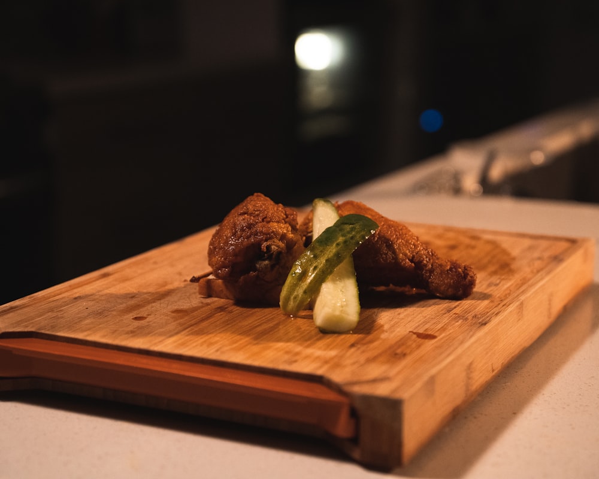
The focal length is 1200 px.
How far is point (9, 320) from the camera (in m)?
0.71
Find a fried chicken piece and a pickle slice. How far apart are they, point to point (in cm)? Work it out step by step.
Fried chicken piece: at (402, 258), depth ≈ 74.6 cm
Pickle slice: at (337, 284), depth ≈ 70.7 cm
Offset in the image plane ≈ 4.4 cm
Depth offset = 74.6 - 70.7 = 3.9 cm
Straight-line distance = sqrt(offset in the image plane^2 + depth offset^2) = sqrt(4.4^2 + 3.9^2) = 5.9 cm
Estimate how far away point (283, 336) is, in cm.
67.8
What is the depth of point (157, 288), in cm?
77.2
